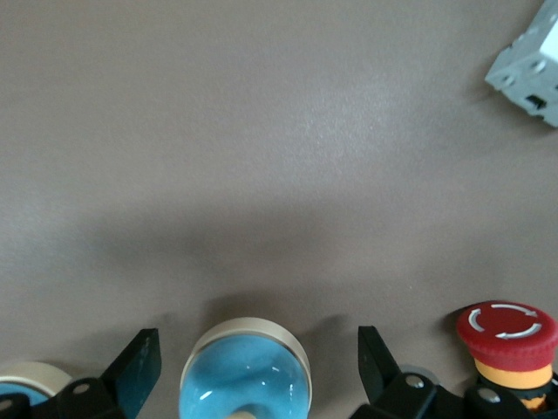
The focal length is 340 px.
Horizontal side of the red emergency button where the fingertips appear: left
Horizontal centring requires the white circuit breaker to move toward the left.
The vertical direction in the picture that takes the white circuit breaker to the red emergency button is down.
